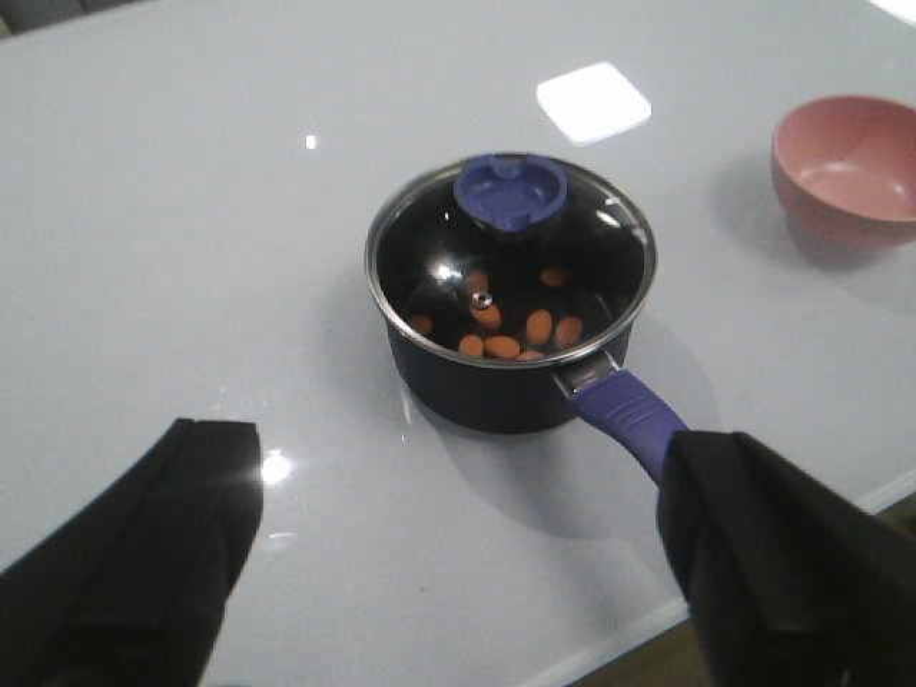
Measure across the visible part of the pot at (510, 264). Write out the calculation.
True span ≈ 17.4 cm
Opposite edges: (498, 431), (573, 165)
Span in the image = sqrt((573 - 498)^2 + (431 - 165)^2) = 276 px
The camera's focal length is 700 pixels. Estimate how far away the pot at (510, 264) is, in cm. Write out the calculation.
Depth = focal length * true span / span in the image = 700 * 17.4 / 276 = 44.1 cm
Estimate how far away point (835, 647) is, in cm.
7.3
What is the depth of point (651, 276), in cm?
38.9
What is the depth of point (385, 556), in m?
0.394
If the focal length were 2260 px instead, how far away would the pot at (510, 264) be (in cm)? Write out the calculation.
Depth = focal length * true span / span in the image = 2260 * 17.4 / 276 = 142.5 cm
